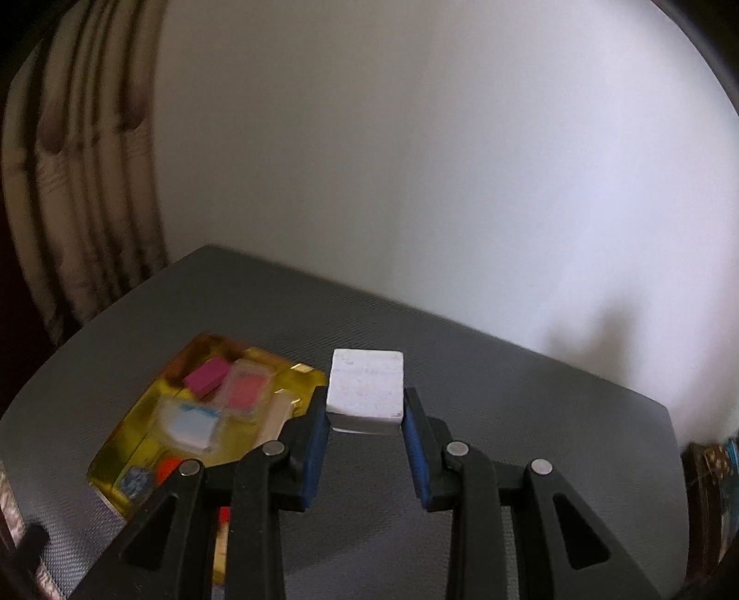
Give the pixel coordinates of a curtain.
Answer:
(79,184)

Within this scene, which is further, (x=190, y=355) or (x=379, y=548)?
(x=190, y=355)

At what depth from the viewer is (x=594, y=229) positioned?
0.337 meters

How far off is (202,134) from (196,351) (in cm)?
51.9

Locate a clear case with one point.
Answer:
[192,424]

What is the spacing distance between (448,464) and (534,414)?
390mm

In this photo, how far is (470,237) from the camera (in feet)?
1.428

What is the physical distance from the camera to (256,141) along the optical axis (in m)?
0.459

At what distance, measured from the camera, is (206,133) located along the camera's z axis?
0.476 m

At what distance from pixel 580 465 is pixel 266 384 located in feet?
1.513

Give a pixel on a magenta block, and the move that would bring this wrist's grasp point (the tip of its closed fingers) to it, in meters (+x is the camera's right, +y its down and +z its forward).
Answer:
(207, 374), offset (-0.206, 0.036, 0.193)

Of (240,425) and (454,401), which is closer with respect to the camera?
(240,425)

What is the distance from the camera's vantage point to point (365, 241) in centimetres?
50.8

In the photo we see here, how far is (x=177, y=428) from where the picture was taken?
243 mm

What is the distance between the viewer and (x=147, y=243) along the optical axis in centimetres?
66.5

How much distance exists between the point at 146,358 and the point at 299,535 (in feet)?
1.114

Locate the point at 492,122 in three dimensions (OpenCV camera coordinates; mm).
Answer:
(188, -292, 320)

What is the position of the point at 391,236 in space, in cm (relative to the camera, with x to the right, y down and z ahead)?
(4.4, -14.3, 48.5)

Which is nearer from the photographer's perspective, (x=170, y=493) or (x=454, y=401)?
(x=170, y=493)

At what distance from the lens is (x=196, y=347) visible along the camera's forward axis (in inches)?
12.74

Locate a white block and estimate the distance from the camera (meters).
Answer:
(366, 388), 0.115 meters
